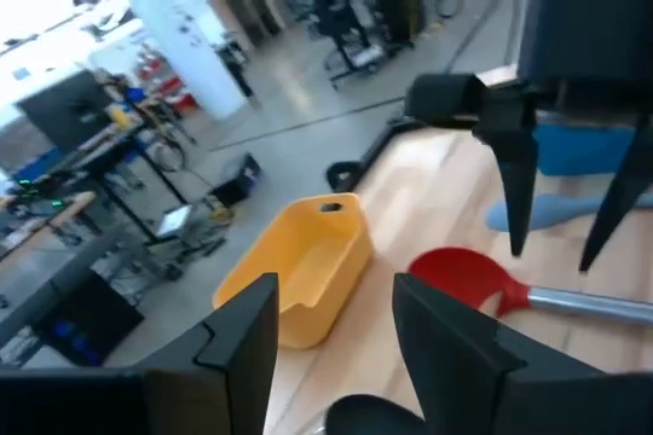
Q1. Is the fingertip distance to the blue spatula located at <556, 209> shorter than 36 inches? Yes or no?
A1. Yes

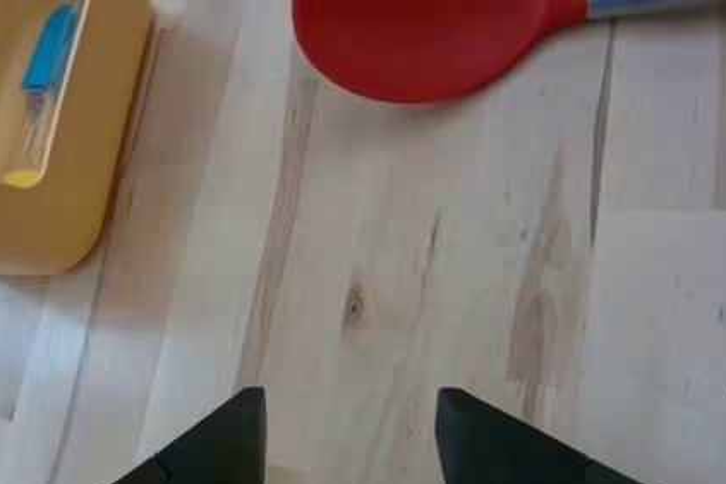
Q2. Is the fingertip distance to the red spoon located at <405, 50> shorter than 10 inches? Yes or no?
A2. Yes

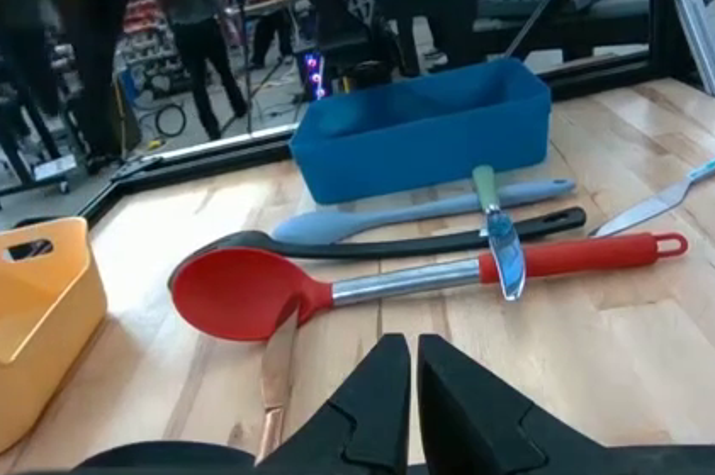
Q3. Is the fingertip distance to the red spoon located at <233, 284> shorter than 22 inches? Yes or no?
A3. Yes

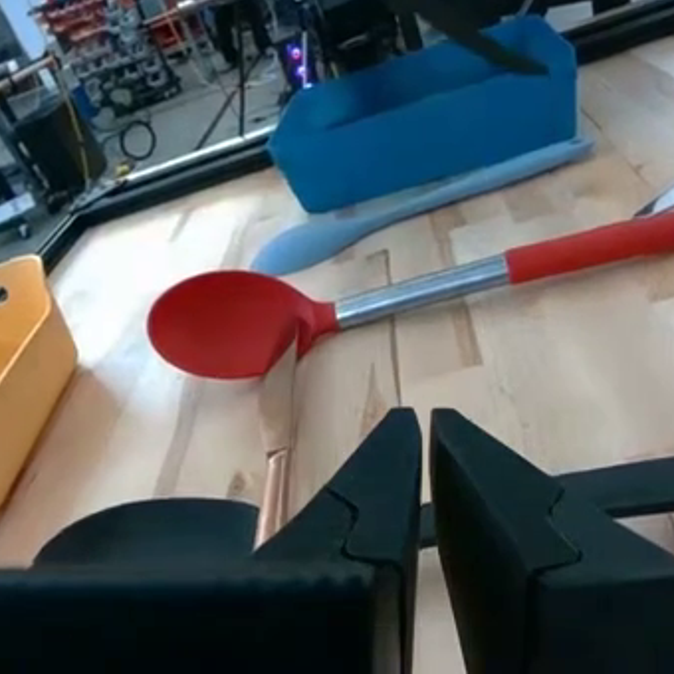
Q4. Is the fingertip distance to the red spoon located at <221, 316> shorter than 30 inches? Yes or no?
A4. Yes

